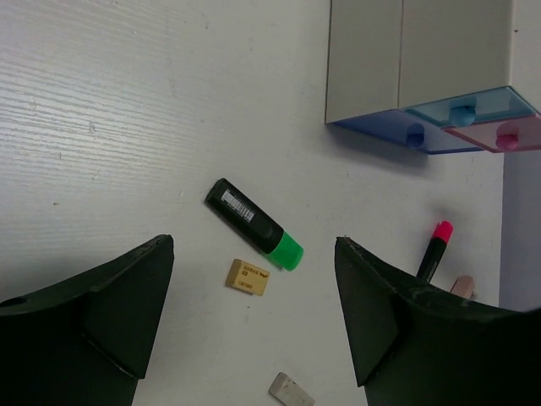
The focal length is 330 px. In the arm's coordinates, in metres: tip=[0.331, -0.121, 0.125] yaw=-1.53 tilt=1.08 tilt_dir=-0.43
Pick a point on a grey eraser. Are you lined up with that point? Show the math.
Grey eraser: at (284, 389)
Spot straight below the gripper: (154, 232)
Error right in the image ≈ 0.119 m
Error up in the image ≈ -0.149 m
Image right, in the arm's axes = (cos(yaw), sin(yaw)) = (cos(-1.53), sin(-1.53)) = (0.041, -0.999)
Image up, in the arm's axes = (-sin(yaw), cos(yaw)) = (0.999, 0.041)
Move = error right × image right + error up × image up = 0.119 × (0.041, -0.999) + (-0.149) × (0.999, 0.041) = (-0.144, -0.125) m
Target = tip + move = (0.331, -0.121) + (-0.144, -0.125) = (0.187, -0.246) m
Length of the move = √((-0.144)² + (-0.125)²) = 0.191 m
Lined up (within 0.02 m)? 0.191 ≥ 0.02, so no
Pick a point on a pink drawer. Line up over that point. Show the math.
Pink drawer: at (516, 134)
Spot straight below the gripper: (154, 232)
Error right in the image ≈ 0.309 m
Error up in the image ≈ 0.091 m
Image right, in the arm's axes = (cos(yaw), sin(yaw)) = (cos(-1.53), sin(-1.53)) = (0.041, -0.999)
Image up, in the arm's axes = (-sin(yaw), cos(yaw)) = (0.999, 0.041)
Move = error right × image right + error up × image up = 0.309 × (0.041, -0.999) + 0.091 × (0.999, 0.041) = (0.104, -0.305) m
Target = tip + move = (0.331, -0.121) + (0.104, -0.305) = (0.435, -0.426) m
Length of the move = √(0.104² + (-0.305)²) = 0.322 m
Lined up already (within 0.02 m)? 0.322 ≥ 0.02, so no
